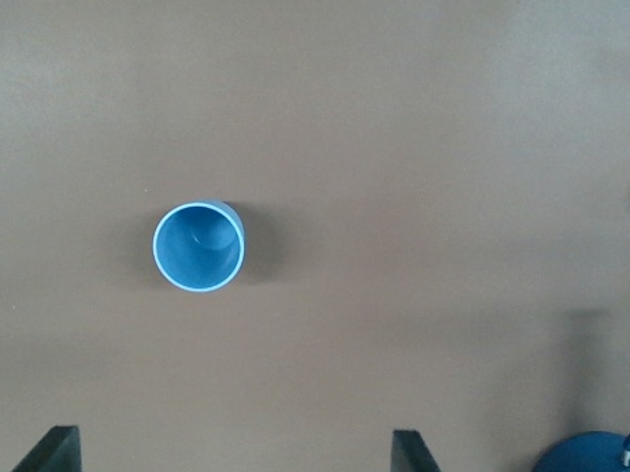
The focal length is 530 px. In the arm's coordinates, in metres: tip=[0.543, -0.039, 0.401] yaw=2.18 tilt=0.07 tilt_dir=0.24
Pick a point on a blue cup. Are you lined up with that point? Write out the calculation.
Blue cup: at (200, 234)
Spot straight below the gripper: (271, 236)
Gap right in the picture ~ -0.074 m
Gap up in the picture ~ 0.004 m
Picture right, in the arm's axes = (cos(yaw), sin(yaw)) = (cos(2.18), sin(2.18)) = (-0.572, 0.820)
Picture up, in the arm's axes = (-sin(yaw), cos(yaw)) = (-0.820, -0.572)
Move = gap right * picture right + gap up * picture up = -0.074 * (-0.572, 0.820) + 0.004 * (-0.820, -0.572) = (0.039, -0.063) m
Goal = tip + move = (0.543, -0.039) + (0.039, -0.063) = (0.582, -0.102) m
Length of the move = sqrt(0.039**2 + (-0.063)**2) = 0.074 m
Lined up (within 0.02 m)? 0.074 >= 0.02, so no
